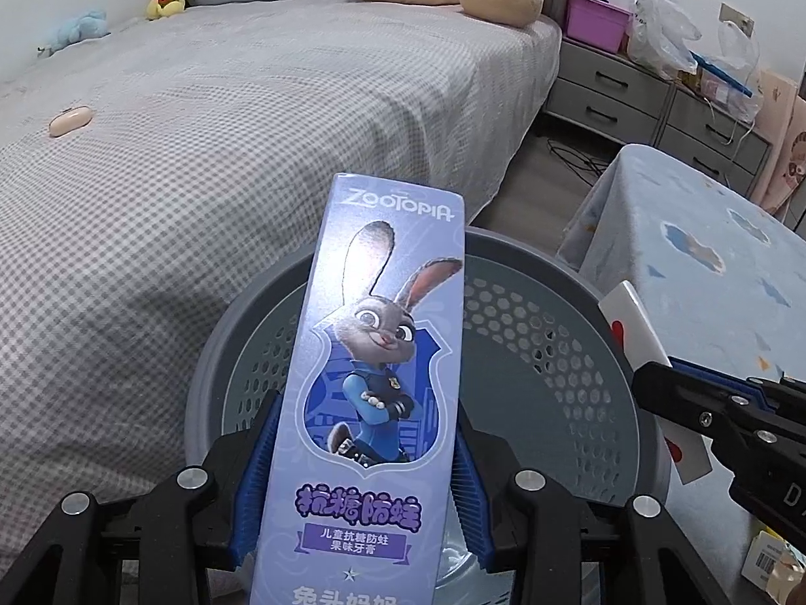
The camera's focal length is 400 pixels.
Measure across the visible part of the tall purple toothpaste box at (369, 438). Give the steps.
Actual size ≈ 4.2 cm
Endpoints: (279, 423), (452, 453)
Size in pixels = √((452 − 279)² + (453 − 423)²) = 176 px
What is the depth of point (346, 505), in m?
0.09
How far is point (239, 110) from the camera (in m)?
0.30
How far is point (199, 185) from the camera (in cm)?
23.7
